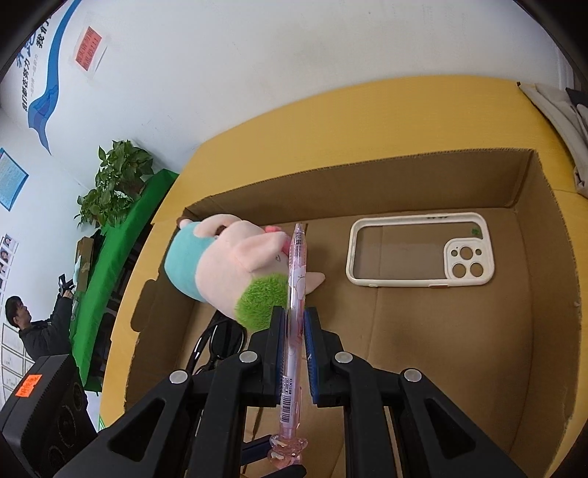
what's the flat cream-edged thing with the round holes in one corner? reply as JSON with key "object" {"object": "phone case"}
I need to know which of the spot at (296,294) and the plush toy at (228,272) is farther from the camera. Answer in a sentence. For the spot at (296,294) versus the plush toy at (228,272), the deeper object is the plush toy.
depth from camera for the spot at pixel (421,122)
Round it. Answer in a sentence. The spot at pixel (421,122) has a depth from the camera of 29 centimetres.
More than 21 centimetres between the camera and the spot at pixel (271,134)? yes
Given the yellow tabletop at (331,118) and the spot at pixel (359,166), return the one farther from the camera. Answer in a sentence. Of the yellow tabletop at (331,118) and the spot at pixel (359,166), the one sitting further away is the yellow tabletop at (331,118).
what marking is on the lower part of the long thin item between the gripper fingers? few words a black and white barcode
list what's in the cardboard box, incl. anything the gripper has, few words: plush toy, phone case, black cable-like item, long thin pink packaged item
